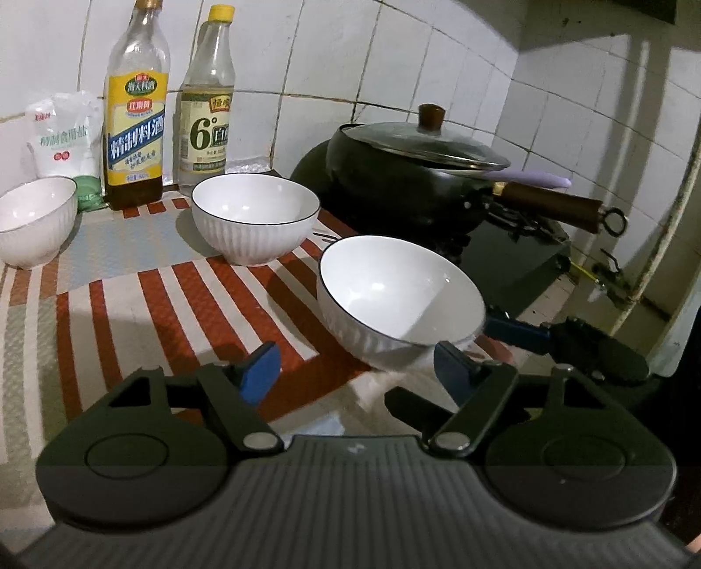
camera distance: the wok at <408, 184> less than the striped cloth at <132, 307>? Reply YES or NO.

NO.

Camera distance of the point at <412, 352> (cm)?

It's roughly 17.6 cm from the lens.

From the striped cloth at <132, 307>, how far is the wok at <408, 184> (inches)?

My estimate is 12.4 in.

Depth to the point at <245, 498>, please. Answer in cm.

It's 4.3 cm away.

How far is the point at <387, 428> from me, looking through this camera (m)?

About 0.185 m.

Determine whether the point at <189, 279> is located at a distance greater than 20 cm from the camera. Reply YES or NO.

YES.

